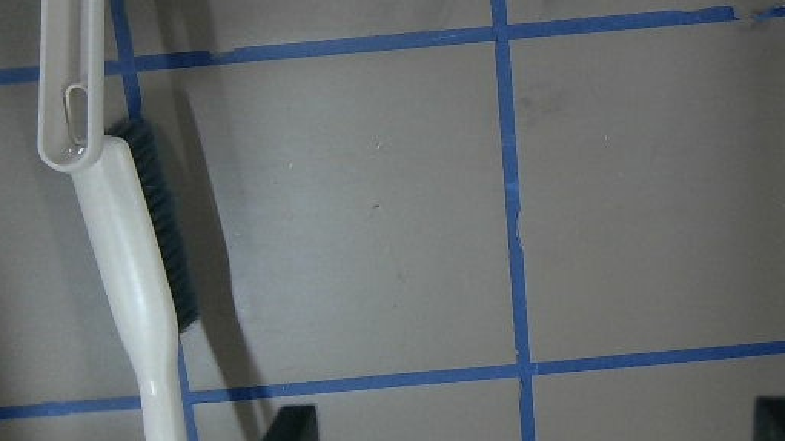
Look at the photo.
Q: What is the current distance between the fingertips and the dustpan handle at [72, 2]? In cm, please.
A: It measures 37.0 centimetres.
